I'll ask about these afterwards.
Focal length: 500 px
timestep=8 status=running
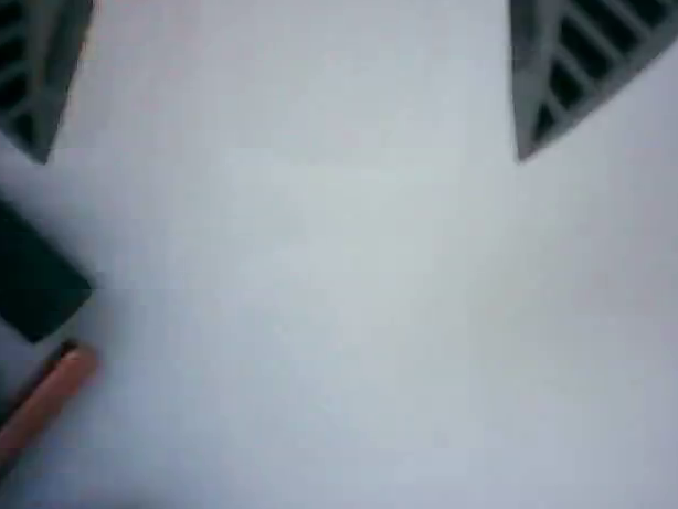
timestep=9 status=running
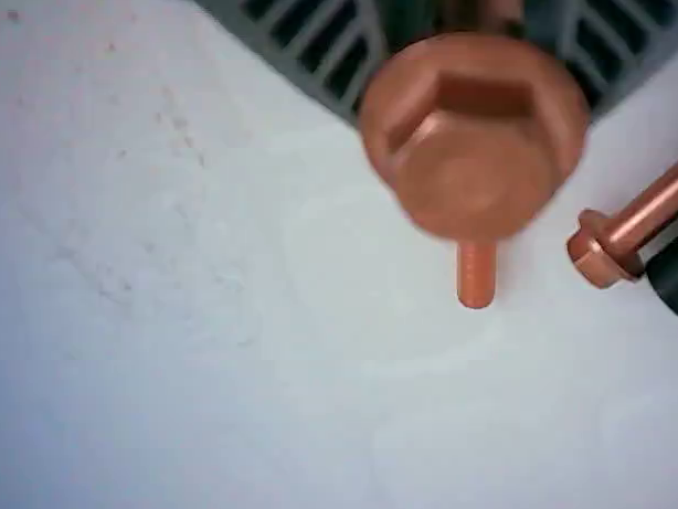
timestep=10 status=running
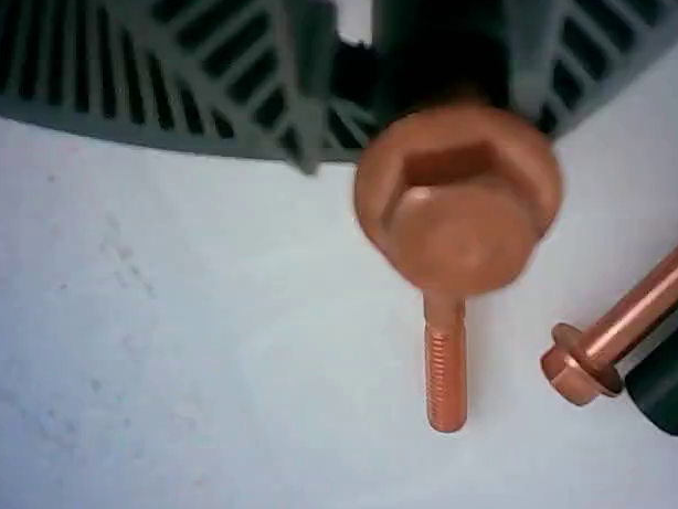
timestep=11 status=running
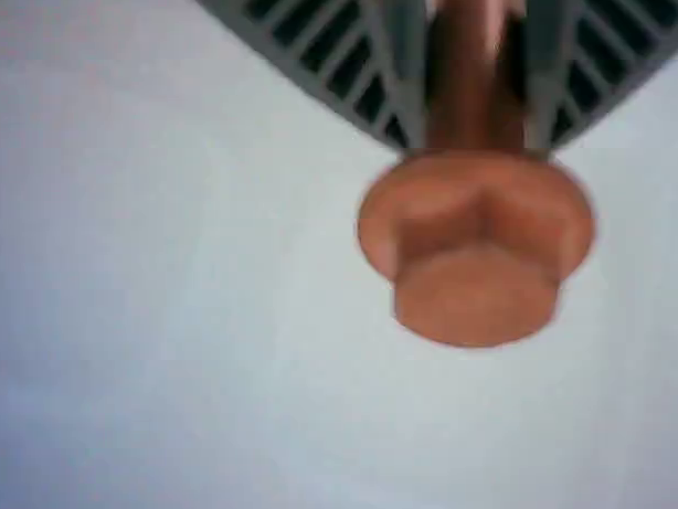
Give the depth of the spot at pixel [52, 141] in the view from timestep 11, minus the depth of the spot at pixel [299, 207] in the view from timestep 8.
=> -5.3 cm
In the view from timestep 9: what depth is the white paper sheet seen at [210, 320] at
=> approx. 22.7 cm
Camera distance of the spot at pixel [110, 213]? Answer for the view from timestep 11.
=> approx. 17.9 cm
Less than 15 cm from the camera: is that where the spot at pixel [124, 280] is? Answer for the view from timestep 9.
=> no
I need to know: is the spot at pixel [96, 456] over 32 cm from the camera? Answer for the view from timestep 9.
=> no
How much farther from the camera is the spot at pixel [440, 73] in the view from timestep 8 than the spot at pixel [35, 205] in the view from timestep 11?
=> 4.7 cm
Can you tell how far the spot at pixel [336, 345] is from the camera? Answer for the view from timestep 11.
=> approx. 19.6 cm
